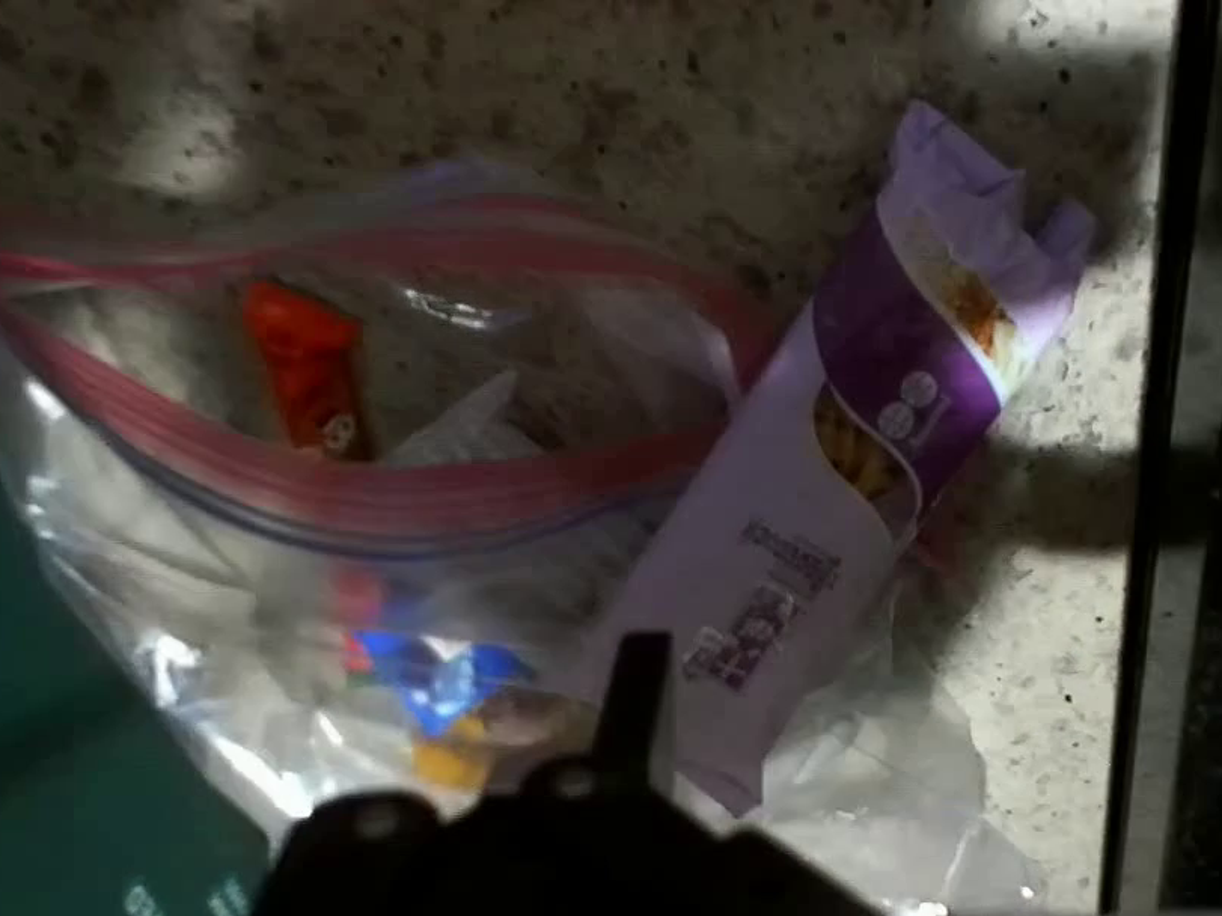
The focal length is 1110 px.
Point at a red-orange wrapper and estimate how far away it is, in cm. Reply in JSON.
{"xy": [305, 363], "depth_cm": 27.0}
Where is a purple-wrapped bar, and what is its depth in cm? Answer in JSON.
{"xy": [793, 528], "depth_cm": 23.8}
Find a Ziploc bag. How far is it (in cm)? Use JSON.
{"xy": [342, 505], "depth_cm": 28.7}
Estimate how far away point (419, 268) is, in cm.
26.0
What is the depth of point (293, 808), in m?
0.384
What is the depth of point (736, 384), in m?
0.268
